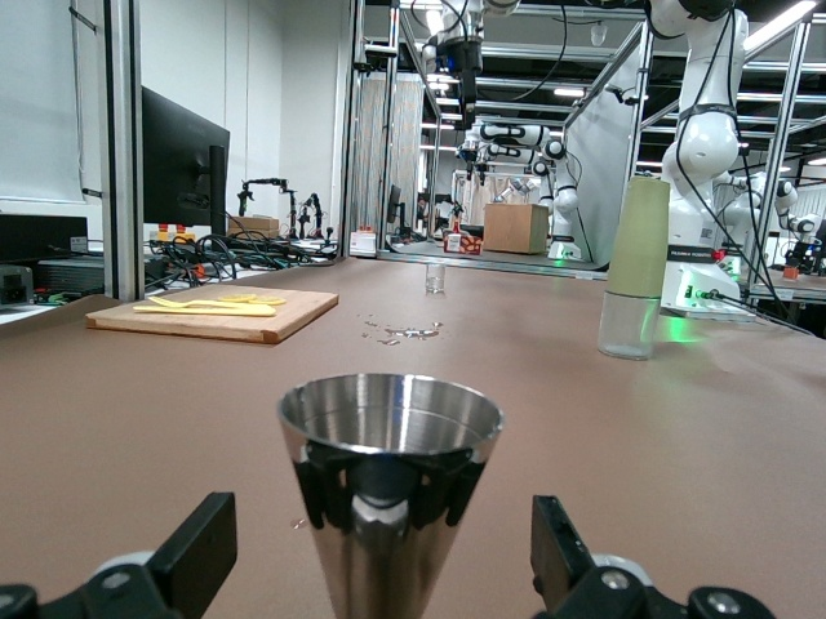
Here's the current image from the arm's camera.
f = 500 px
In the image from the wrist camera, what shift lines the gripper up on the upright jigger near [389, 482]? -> right: 0.3 cm and up: 2.5 cm
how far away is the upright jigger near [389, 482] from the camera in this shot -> 12.2 cm
